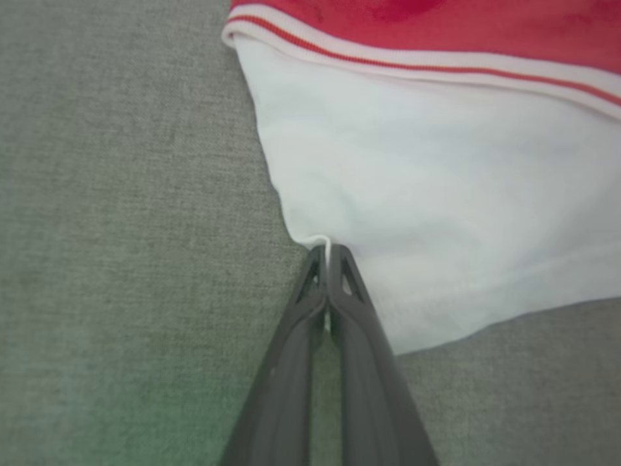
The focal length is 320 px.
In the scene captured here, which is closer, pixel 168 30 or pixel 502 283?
pixel 502 283

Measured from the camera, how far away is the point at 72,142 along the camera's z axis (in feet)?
0.333

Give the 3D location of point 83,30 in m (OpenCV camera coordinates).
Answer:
(-0.083, -0.074, 0.116)

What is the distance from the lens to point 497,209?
0.104 meters

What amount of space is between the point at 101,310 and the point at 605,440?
6.65 inches

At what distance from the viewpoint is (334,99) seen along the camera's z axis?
113 millimetres

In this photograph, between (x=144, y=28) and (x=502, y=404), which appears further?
(x=144, y=28)

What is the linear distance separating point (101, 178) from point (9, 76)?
0.053 m

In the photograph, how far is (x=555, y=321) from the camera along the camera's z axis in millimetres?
102

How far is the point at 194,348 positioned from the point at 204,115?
76 millimetres

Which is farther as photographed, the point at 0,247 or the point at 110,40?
the point at 110,40

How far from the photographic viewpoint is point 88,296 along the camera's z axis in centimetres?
9.0

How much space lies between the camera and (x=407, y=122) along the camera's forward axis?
0.112 meters

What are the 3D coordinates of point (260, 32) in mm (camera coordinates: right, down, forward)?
(-18, -72, 115)

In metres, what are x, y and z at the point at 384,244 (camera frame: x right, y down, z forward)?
(0.025, 0.004, 0.104)

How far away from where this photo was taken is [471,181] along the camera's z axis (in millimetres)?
109

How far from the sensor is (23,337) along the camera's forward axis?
0.279 feet

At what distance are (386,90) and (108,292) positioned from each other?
0.372 feet

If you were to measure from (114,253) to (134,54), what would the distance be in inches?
2.88

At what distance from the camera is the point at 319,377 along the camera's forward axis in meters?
0.091
